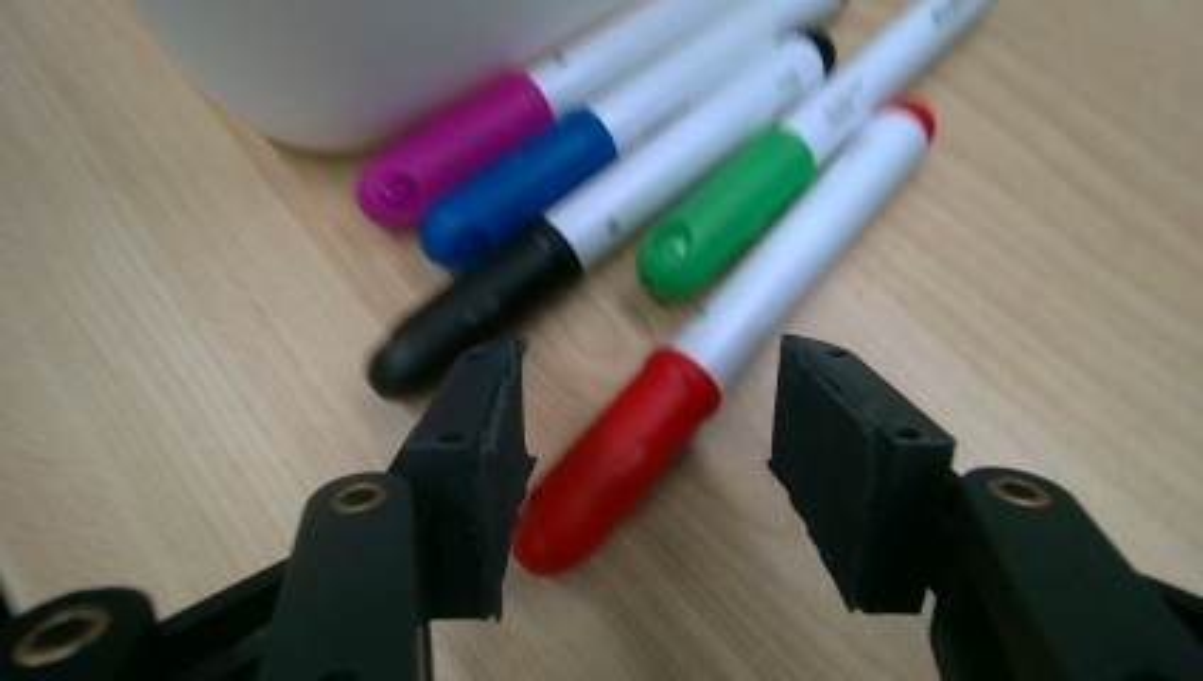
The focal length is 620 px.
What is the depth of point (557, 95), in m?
0.14
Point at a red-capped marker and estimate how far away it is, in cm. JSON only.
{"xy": [600, 478], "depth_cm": 10.7}
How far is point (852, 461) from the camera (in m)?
0.07
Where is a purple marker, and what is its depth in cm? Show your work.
Location: (475, 131)
Edges: (519, 72), (553, 121)
Span in pixels = sqrt((553 - 519)^2 + (121 - 72)^2) = 60 px
Physical span ≈ 1.4 cm
Depth = focal length * physical span / span in pixels = 620 * 1.4 / 60 = 14.5 cm
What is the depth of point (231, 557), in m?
0.12
